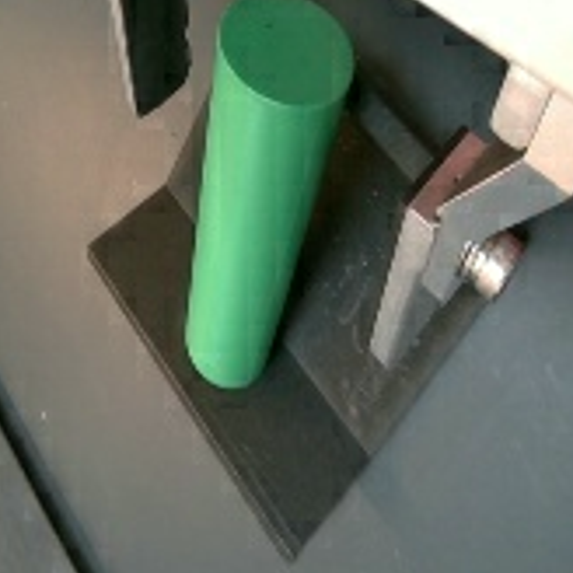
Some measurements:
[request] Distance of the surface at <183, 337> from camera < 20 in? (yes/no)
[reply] Yes
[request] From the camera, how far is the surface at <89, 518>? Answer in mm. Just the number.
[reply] 274
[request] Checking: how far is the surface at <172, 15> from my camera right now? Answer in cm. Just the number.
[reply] 15.2
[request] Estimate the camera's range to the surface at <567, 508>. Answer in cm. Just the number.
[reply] 17.9
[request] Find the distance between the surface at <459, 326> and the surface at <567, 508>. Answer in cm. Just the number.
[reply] 5.4
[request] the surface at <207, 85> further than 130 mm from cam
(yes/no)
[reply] Yes
